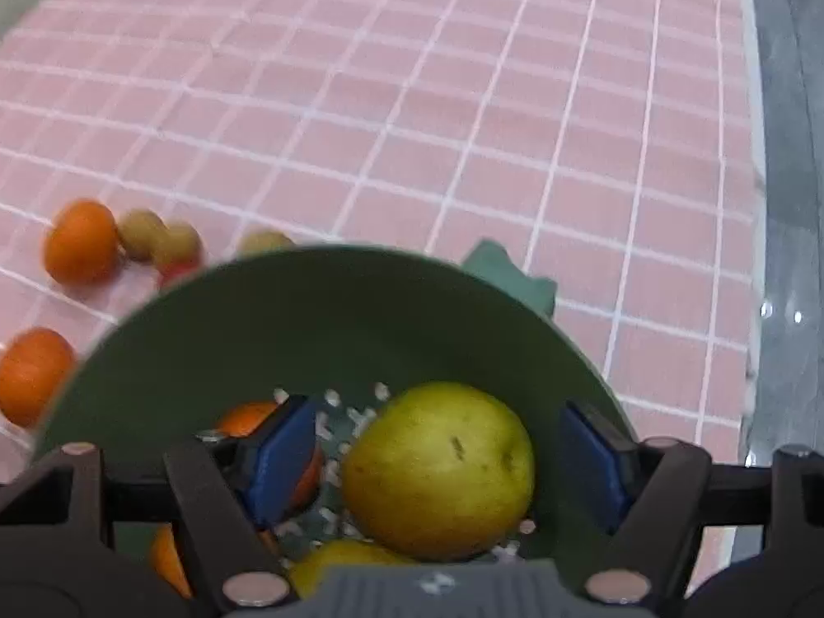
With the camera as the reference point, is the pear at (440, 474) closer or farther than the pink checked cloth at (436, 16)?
Closer.
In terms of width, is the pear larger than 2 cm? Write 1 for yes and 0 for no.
1
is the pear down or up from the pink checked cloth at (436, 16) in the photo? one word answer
Down.
